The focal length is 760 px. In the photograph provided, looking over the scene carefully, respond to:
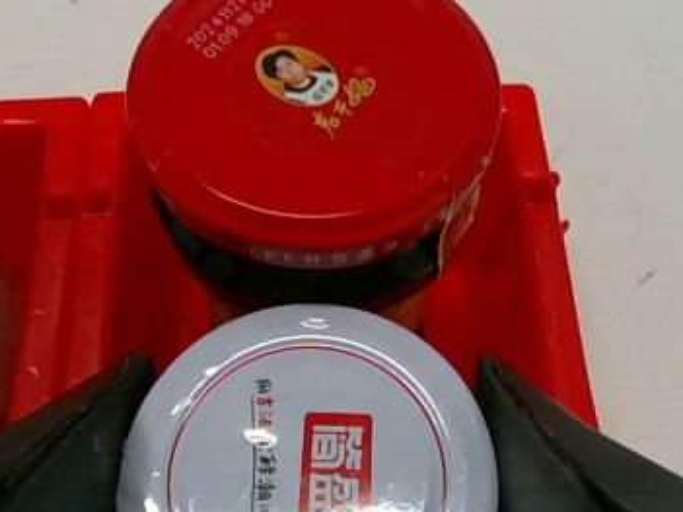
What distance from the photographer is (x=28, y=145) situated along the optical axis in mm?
201

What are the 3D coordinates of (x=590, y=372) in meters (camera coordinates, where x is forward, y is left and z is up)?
(0.251, -0.083, -0.039)

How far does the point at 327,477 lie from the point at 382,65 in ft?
0.23

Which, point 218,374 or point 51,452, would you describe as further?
point 218,374

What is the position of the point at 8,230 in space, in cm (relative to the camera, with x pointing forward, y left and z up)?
(21.2, 9.2, 0.7)

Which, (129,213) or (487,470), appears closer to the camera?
(487,470)

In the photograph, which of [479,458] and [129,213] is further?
[129,213]

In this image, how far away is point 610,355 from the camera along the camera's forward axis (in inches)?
10.00

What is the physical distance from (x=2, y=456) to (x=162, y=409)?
29mm

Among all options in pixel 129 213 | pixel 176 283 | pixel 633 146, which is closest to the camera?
pixel 129 213

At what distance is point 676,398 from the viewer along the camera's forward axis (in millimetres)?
247

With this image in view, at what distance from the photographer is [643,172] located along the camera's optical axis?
0.29 m

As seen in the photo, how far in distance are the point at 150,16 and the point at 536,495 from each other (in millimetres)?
276

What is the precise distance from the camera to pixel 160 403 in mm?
120

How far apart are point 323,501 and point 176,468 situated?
2.3 centimetres

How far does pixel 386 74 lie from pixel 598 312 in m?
0.16

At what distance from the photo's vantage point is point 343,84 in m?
0.13

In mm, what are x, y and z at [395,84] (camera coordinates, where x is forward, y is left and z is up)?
(133, -9, 29)

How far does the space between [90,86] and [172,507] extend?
23.1cm

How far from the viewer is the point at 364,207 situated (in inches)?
4.82

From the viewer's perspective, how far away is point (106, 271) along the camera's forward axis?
181 millimetres

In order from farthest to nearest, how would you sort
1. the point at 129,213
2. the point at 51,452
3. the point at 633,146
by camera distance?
1. the point at 633,146
2. the point at 129,213
3. the point at 51,452

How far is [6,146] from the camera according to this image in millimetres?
201
